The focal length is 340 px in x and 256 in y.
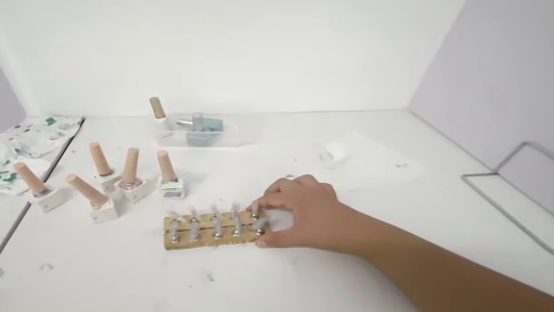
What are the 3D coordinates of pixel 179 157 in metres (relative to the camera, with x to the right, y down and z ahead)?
(-0.144, 0.003, 0.476)

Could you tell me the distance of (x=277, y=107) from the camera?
0.614 metres

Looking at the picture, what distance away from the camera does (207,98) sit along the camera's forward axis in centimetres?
57.6

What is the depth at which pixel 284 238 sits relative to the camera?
34.7 cm

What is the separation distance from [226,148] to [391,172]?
0.226m

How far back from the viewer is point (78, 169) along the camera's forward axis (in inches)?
17.15

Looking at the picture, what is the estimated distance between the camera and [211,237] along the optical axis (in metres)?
0.355

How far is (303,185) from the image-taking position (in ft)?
1.345

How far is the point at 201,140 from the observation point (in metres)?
0.491

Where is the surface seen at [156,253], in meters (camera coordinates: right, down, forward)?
(-0.126, 0.135, 0.337)

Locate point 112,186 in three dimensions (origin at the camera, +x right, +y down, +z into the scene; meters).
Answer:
(-0.205, 0.051, 0.389)

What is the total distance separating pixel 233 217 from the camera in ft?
1.199

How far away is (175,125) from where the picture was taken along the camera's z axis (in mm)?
543

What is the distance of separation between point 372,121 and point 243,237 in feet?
1.205
